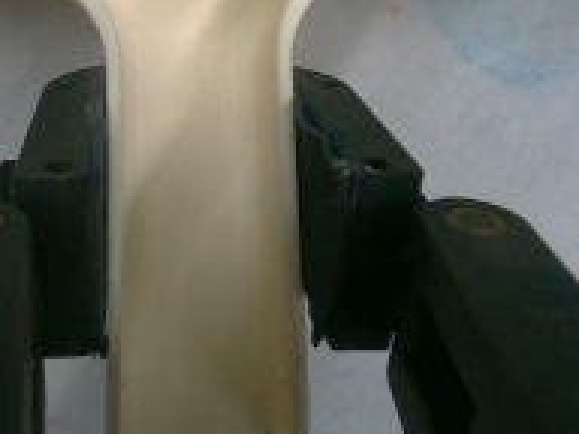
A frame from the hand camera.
For the log: distance between the spot at pixel (300, 327) and the handle at (206, 185)? around 2.5 centimetres
For the log: distance between the spot at pixel (300, 227) and the spot at pixel (393, 176)? around 1.9 centimetres
For the log: distance between the spot at pixel (417, 263) and the spot at pixel (381, 402)? around 7.1 centimetres
For the log: distance between the spot at pixel (384, 197) and the spot at pixel (480, 182)? around 6.3 centimetres
Which is the more distant of the spot at pixel (480, 182) and the handle at (206, 185)? the spot at pixel (480, 182)
Can you tell how far the spot at pixel (393, 176) is from the camera? around 7.8 centimetres
